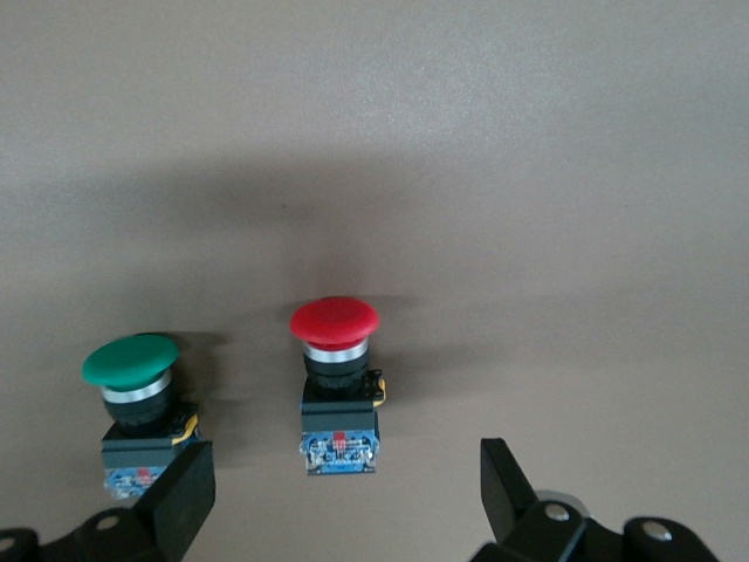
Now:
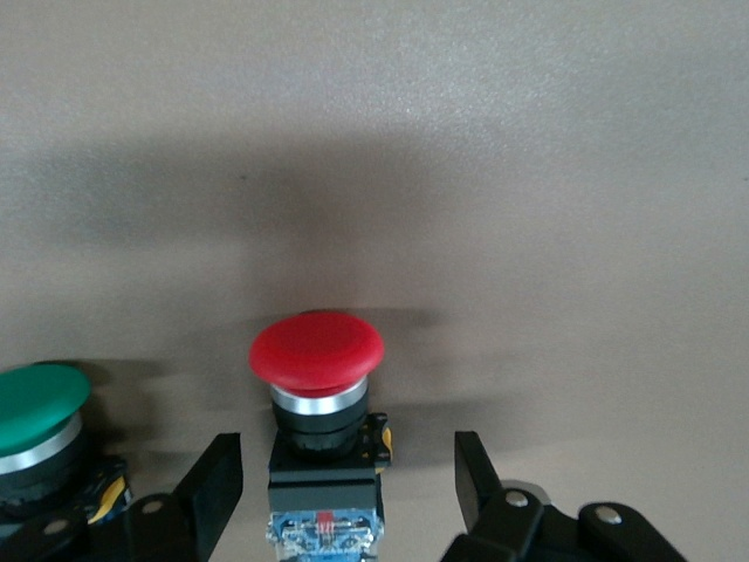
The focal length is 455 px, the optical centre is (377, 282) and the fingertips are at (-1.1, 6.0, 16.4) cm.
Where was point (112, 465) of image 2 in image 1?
[189, 407]
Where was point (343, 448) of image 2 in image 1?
[351, 388]
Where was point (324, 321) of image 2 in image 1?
[338, 302]
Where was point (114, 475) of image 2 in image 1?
[190, 413]
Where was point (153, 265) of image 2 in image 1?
[219, 264]
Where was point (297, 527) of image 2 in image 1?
[320, 444]
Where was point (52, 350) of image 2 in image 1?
[149, 325]
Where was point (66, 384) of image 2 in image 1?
[162, 347]
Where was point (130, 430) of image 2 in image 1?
[201, 382]
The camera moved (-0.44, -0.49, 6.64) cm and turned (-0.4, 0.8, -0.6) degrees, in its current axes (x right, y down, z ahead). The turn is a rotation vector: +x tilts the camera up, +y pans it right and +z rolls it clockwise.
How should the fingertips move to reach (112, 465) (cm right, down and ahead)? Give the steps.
Match in image 1: (189, 407)
Lens distortion: small
Without the rotation = (189, 407) rotated by (0.4, -0.8, 0.6) degrees = (181, 402)
Parallax in x = 181 - 112 = 69 px
Pixels from centre = 181 - 377 = -196 px
Depth = (focal length * move right - pixels from centre * move ahead) / parallax = (455 * (-0.44) - (-196) * 6.64) / 69 = (-200.2 - (-1301.44)) / 69 = 1101.24 / 69 = 16.0 cm
Right of the camera ≈ -9.5 cm
Down from the camera ≈ 6.5 cm
From the fingertips = (right, down, depth) - fingertips = (-9.5, 6.5, 16.0) - (-1.1, 6.0, 16.4) = (-8.4, 0.5, -0.4) cm
Would the fingertips close on that exact spot? no
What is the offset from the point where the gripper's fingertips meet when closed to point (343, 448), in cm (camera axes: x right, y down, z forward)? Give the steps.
Match in image 1: (351, 388)
Lens distortion: small
Without the rotation = (351, 388) rotated by (0.4, -0.8, 0.6) degrees = (344, 384)
Parallax in y = 384 - 448 = -64 px
Pixels from centre = 384 - 282 = 102 px
Depth = (focal length * move down - pixels from centre * move ahead) / parallax = (455 * (-0.49) - 102 * 6.64) / (-64) = (-222.95 - 677.28) / (-64) = -900.23 / (-64) = 14.1 cm
Right of the camera = (x - centre x) * depth / focal length = (343 - 377) * 14.1 / 455 = -1.1 cm
Down from the camera = (y - centre y) * depth / focal length = (448 - 282) * 14.1 / 455 = 5.1 cm
From the fingertips = (right, down, depth) - fingertips = (-1.1, 5.1, 14.1) - (-1.1, 6.0, 16.4) = (0.0, -0.9, -2.3) cm
Would the fingertips close on that exact spot? maybe
